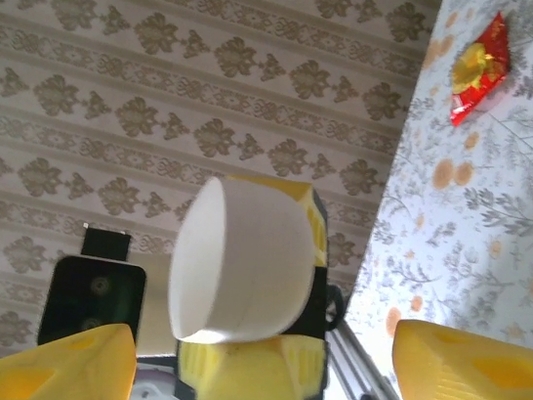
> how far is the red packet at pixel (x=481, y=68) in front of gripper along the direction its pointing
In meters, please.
0.363 m
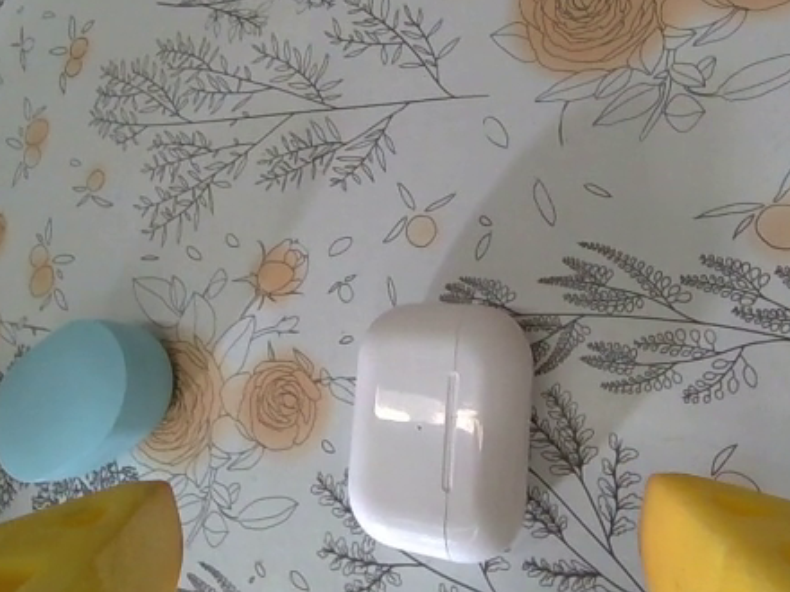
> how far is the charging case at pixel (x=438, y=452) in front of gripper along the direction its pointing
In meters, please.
0.055 m
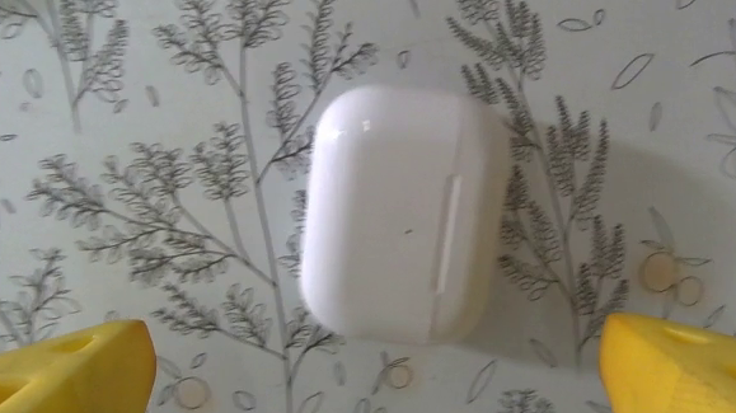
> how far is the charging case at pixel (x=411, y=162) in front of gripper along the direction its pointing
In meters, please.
0.023 m
